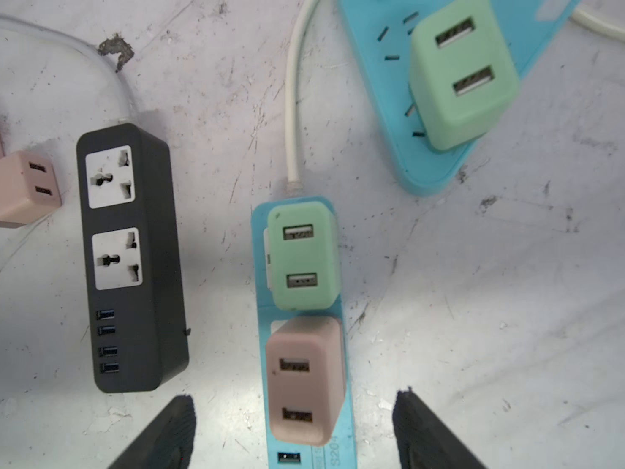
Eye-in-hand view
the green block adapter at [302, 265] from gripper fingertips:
4.7 centimetres
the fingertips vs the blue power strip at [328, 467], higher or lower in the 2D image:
higher
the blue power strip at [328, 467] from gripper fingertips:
8.8 centimetres
